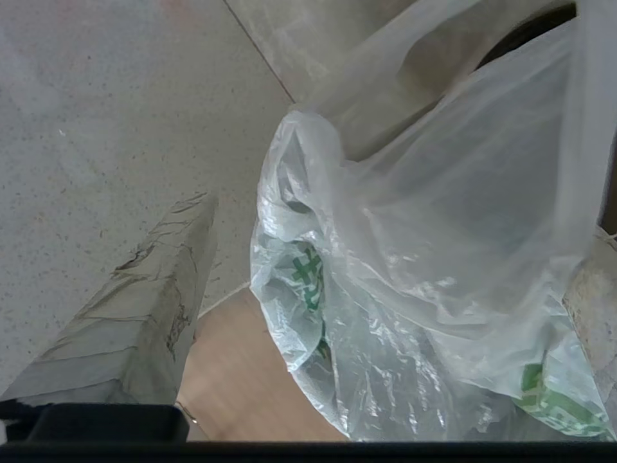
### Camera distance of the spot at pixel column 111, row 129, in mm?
482 mm

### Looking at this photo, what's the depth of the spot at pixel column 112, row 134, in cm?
48 cm

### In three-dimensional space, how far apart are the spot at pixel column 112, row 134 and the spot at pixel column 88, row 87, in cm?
6 cm

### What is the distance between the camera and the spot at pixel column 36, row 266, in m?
0.41 m

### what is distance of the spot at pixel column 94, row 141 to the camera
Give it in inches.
18 in

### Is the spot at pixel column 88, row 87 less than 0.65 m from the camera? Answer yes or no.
yes

